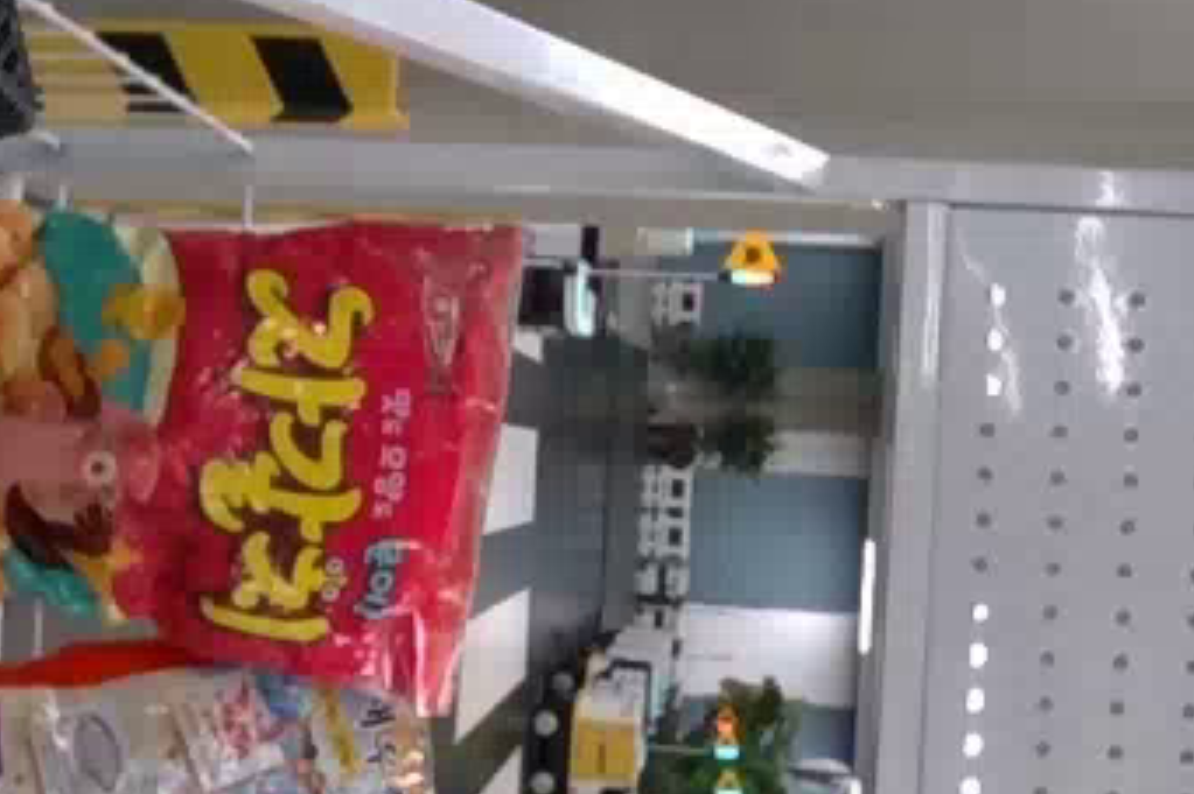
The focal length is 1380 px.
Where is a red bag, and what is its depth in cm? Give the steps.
Location: (215, 435)
Edge pixels: (143, 617), (185, 231)
Apparent size = √((185 - 143)² + (617 - 231)²) = 388 px
True size ≈ 12.9 cm
Distance = focal length · true size / apparent size = 1380 · 12.9 / 388 = 45.9 cm
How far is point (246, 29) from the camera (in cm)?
157.1
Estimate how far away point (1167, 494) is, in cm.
48.3
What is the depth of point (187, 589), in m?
0.448
